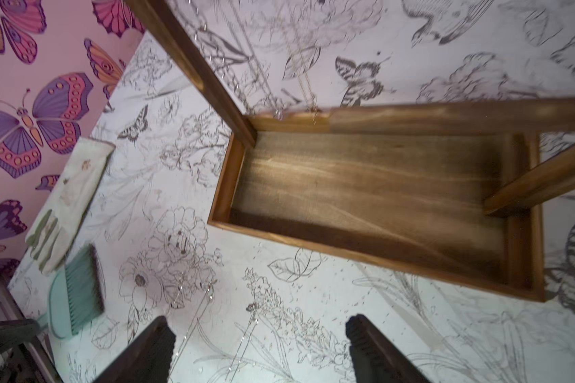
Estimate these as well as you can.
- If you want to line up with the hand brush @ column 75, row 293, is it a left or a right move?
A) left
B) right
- A
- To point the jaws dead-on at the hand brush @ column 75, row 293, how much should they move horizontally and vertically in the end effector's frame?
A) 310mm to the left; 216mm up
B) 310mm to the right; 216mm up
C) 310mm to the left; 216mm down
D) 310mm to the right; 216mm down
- C
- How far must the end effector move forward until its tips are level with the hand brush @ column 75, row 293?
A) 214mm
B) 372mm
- A
